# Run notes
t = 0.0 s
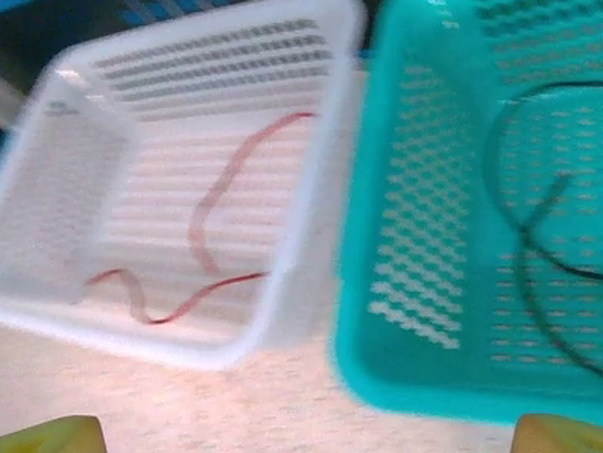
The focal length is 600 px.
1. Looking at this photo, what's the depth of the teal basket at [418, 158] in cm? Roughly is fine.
35 cm
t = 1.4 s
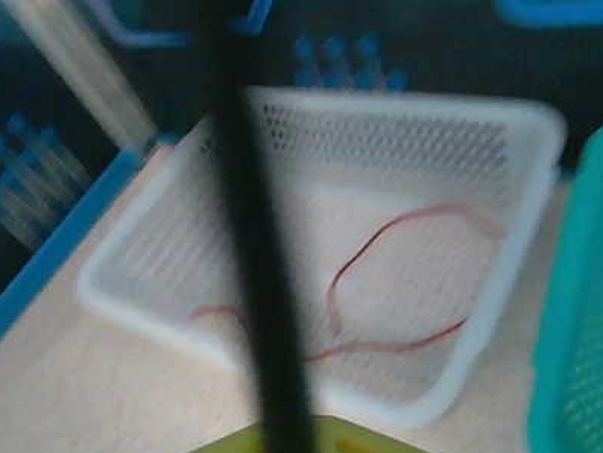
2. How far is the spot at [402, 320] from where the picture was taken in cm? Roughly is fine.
48 cm
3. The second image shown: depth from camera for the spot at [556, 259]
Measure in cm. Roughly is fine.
35 cm
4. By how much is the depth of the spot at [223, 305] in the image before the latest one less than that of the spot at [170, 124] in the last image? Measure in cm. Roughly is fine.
36 cm
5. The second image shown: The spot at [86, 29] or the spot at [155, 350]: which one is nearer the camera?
the spot at [155, 350]
